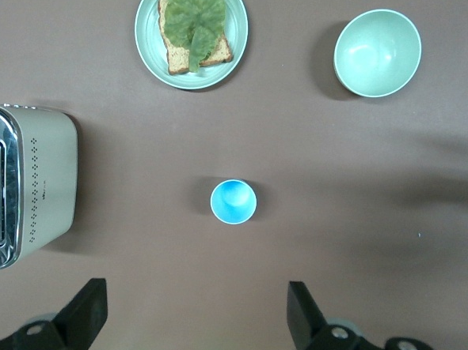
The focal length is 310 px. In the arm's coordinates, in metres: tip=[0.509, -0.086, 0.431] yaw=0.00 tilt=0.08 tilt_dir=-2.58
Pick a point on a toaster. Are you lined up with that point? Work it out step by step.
Toaster: pixel (18, 148)
Spot straight below the gripper: (227, 184)
Gap right in the image ≈ -0.290 m
Gap up in the image ≈ 0.079 m
Image right, in the arm's axes = (cos(yaw), sin(yaw)) = (cos(0.00), sin(0.00)) = (1.000, 0.000)
Image up, in the arm's axes = (-sin(yaw), cos(yaw)) = (0.000, 1.000)
Move = gap right * image right + gap up * image up = -0.290 * (1.000, 0.000) + 0.079 * (0.000, 1.000) = (-0.290, 0.079) m
Target = tip + move = (0.509, -0.086) + (-0.290, 0.079) = (0.219, -0.007) m
Length of the move = sqrt((-0.290)^2 + 0.079^2) = 0.301 m
Lined up (within 0.02 m)? 0.301 >= 0.02, so no
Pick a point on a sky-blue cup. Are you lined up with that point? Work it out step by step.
Sky-blue cup: pixel (233, 197)
Spot straight below the gripper: (227, 184)
Gap right in the image ≈ 0.010 m
Gap up in the image ≈ -0.027 m
Image right, in the arm's axes = (cos(yaw), sin(yaw)) = (cos(0.00), sin(0.00)) = (1.000, 0.000)
Image up, in the arm's axes = (-sin(yaw), cos(yaw)) = (0.000, 1.000)
Move = gap right * image right + gap up * image up = 0.010 * (1.000, 0.000) + (-0.027) * (0.000, 1.000) = (0.010, -0.027) m
Target = tip + move = (0.509, -0.086) + (0.010, -0.027) = (0.519, -0.113) m
Length of the move = sqrt(0.010^2 + (-0.027)^2) = 0.029 m
Lined up (within 0.02 m)? 0.029 >= 0.02, so no
